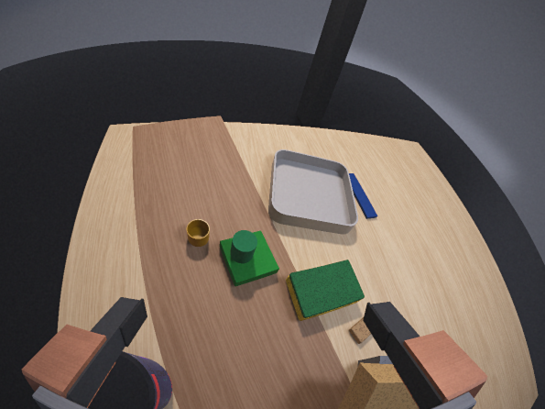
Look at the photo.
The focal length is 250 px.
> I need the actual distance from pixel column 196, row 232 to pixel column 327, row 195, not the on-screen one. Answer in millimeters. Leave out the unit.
261
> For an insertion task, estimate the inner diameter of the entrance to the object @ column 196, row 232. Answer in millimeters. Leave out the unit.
32
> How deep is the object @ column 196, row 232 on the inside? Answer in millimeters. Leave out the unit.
19
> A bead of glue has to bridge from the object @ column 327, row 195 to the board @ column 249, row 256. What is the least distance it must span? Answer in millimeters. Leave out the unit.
41
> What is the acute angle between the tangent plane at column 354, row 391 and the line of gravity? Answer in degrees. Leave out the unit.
0
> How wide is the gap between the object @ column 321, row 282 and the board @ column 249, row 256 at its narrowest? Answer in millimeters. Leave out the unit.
16
